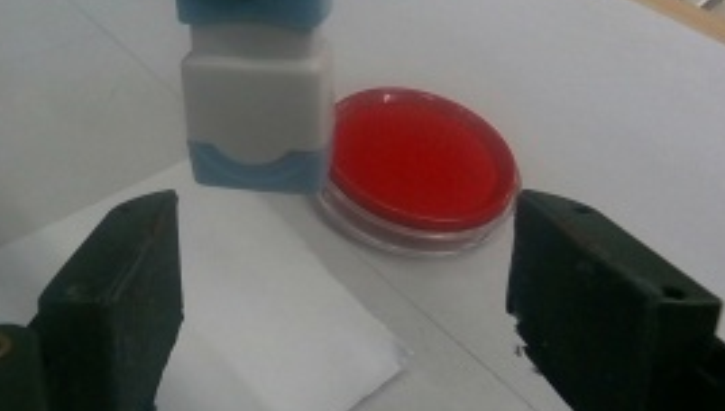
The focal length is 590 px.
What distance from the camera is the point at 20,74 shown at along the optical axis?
0.23 meters

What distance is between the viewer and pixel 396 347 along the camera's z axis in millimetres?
178

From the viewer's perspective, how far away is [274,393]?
0.527 feet

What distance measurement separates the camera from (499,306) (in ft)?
0.65

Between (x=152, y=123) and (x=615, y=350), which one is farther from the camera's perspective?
(x=152, y=123)

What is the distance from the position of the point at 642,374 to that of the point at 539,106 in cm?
22.8

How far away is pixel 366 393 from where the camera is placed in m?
0.17

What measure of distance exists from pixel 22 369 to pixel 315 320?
0.410 ft

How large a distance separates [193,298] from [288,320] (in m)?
0.03

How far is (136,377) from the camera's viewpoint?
7.3cm

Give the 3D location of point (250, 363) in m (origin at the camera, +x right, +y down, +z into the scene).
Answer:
(-0.032, 0.045, 0.165)

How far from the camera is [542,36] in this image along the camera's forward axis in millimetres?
334

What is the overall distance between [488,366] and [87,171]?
0.15 m

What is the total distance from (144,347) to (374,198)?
0.13 metres

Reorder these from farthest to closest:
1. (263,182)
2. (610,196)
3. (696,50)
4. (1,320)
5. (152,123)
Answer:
(696,50) → (610,196) → (152,123) → (1,320) → (263,182)

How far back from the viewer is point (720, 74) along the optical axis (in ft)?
1.11

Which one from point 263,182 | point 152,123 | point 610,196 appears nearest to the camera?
point 263,182

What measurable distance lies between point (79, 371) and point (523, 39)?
0.31m

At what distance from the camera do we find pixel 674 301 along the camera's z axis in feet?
0.23

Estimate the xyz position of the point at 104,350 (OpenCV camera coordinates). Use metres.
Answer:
(-0.030, 0.017, 0.065)

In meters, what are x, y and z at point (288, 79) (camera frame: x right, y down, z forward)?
(-0.012, -0.020, 0.094)

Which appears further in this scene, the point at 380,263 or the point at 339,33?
the point at 339,33

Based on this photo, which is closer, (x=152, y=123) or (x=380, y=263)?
(x=380, y=263)
